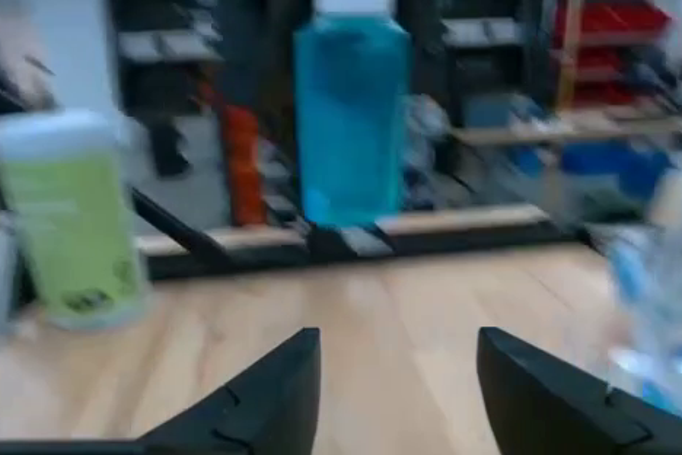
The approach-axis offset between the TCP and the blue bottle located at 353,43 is 6.8 cm.
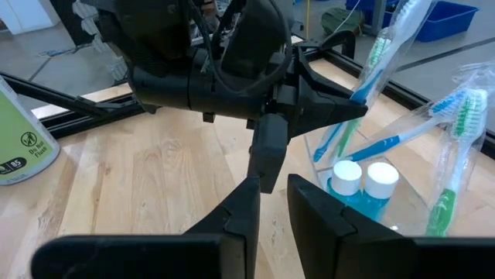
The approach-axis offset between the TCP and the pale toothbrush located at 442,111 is 6.5 cm.
